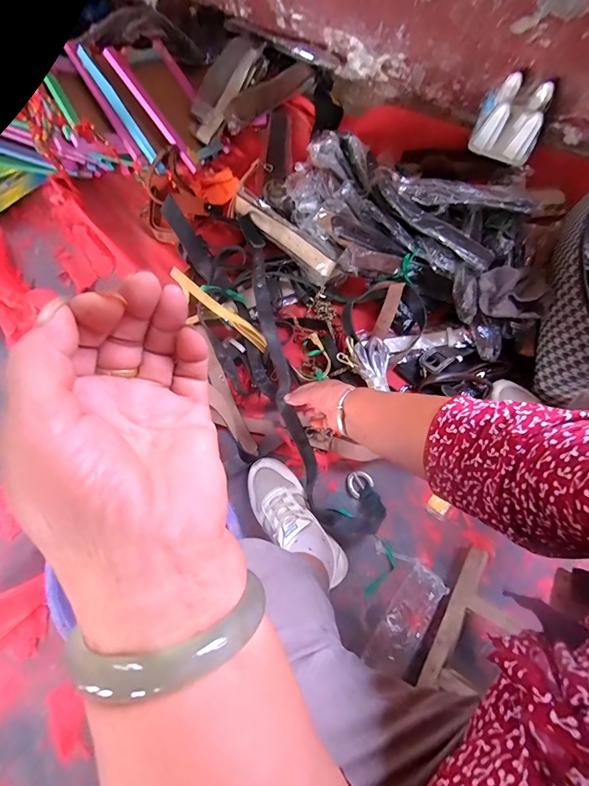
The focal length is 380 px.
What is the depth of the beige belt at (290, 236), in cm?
73.6
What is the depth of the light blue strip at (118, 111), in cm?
69.6
